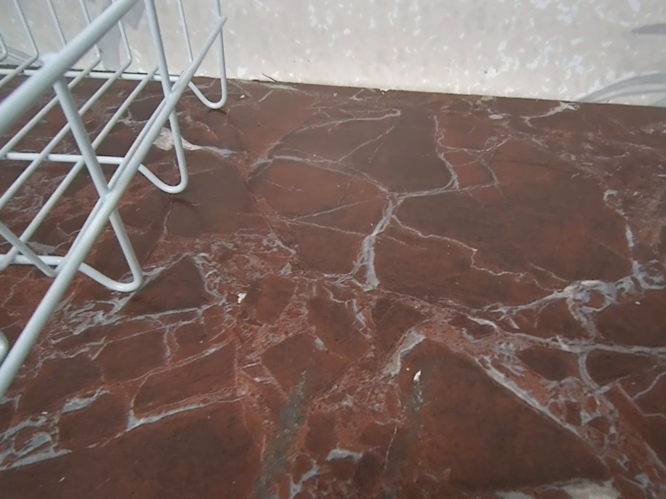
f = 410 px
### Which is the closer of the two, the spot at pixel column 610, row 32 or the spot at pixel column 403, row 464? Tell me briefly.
The spot at pixel column 403, row 464 sits closer.

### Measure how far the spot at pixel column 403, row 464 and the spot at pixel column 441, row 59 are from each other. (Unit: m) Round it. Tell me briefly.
That's roughly 0.37 meters.

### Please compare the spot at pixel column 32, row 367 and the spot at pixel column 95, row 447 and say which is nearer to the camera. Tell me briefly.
the spot at pixel column 95, row 447

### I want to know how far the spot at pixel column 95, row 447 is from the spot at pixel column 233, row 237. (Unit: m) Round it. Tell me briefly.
Roughly 0.13 meters.

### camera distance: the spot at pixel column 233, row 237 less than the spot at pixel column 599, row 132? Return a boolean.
True

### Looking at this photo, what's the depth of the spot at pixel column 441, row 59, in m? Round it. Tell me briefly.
0.41 meters or so.

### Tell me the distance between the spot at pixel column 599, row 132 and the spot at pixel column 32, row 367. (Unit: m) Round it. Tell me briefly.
Estimated: 0.41 meters.

